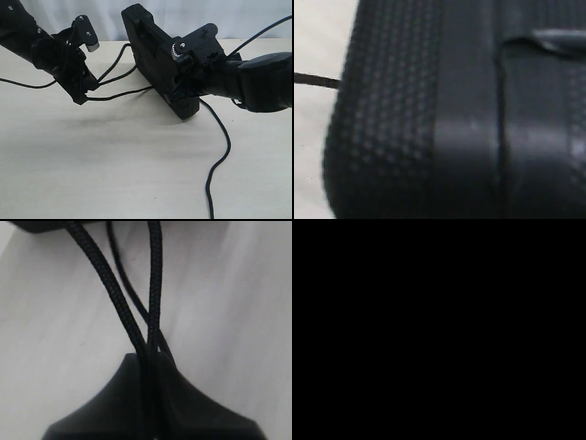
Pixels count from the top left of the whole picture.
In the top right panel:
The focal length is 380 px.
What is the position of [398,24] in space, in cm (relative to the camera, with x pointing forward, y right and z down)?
(6.6, -0.7, -1.4)

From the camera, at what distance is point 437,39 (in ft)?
0.209

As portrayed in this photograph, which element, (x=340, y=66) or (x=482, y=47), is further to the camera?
(x=340, y=66)

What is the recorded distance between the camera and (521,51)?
6.3cm

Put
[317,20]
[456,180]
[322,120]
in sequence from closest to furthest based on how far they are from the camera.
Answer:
[456,180] → [322,120] → [317,20]

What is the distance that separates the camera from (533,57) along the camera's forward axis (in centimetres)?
6.2

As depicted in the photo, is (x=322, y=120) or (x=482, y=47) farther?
(x=322, y=120)

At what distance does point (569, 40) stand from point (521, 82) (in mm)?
11

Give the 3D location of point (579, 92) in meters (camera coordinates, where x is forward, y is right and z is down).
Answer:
(0.059, 0.022, -0.003)

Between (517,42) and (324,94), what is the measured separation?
0.278 meters

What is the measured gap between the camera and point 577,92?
59 millimetres

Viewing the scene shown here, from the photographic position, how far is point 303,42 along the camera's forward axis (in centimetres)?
34.6

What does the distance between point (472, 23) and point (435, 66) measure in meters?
0.011

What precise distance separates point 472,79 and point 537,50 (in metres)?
0.012

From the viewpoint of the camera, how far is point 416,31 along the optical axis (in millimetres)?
65

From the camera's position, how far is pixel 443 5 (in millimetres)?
67

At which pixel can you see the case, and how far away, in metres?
(496,99), 0.058 metres

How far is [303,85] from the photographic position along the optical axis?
1.061ft
